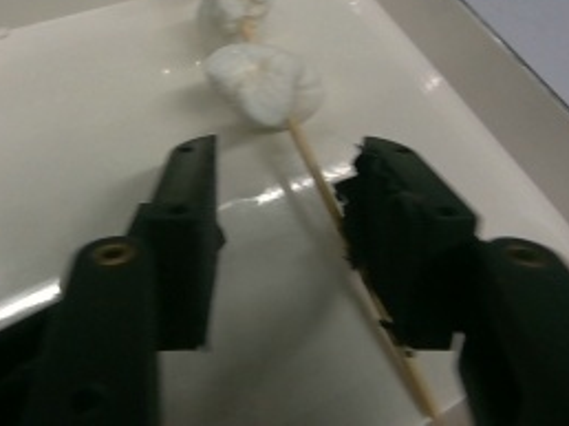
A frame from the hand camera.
To shift a digital zoom from framing the white cotton wad at (263, 78) to framing the thin wooden skewer at (404, 365), which horizontal direction must the view pan in the image, left or right? Answer: Right
If the wrist camera were rolled a half turn about its viewing axis before the shot, which side of the thin wooden skewer at (404, 365) would the white cotton wad at (263, 78) appear on, right or left? Answer: Right
